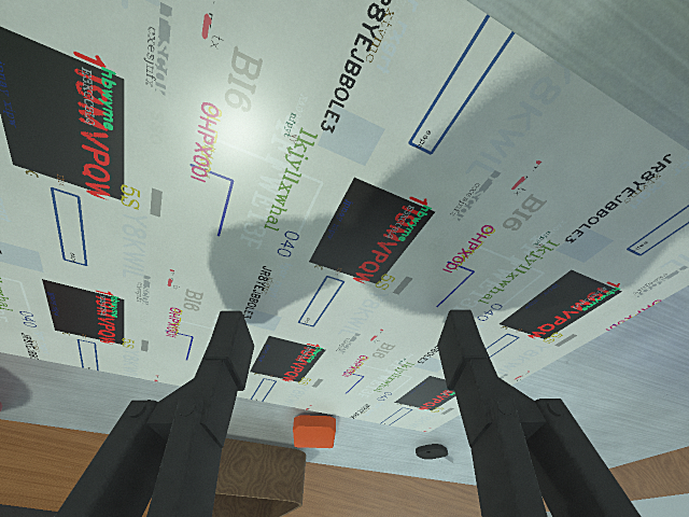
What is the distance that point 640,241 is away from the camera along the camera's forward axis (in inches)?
4.42

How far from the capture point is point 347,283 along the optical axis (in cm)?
12.7

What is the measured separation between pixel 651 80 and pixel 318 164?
85 millimetres

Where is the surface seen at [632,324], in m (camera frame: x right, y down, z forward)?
(0.130, 0.030, 0.146)

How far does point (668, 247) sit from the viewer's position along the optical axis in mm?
114

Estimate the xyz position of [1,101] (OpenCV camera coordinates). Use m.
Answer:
(-0.087, -0.040, 0.082)

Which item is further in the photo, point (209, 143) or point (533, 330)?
point (533, 330)

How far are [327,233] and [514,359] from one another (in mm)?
124

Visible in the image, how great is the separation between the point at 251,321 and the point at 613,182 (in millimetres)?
141

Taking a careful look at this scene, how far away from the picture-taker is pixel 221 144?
0.09 meters

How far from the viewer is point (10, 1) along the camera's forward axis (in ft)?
0.22

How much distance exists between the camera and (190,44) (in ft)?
0.24

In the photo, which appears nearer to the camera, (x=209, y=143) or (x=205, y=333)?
(x=209, y=143)

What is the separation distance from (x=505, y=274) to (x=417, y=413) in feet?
0.43

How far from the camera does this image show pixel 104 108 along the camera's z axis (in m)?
0.08

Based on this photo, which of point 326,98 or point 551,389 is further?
point 551,389

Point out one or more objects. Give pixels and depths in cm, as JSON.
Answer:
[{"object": "plug", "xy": [314, 431], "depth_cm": 21.1}, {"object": "tray", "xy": [258, 479], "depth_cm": 23.8}, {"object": "key", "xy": [434, 452], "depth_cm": 25.7}]

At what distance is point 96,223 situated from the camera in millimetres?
108
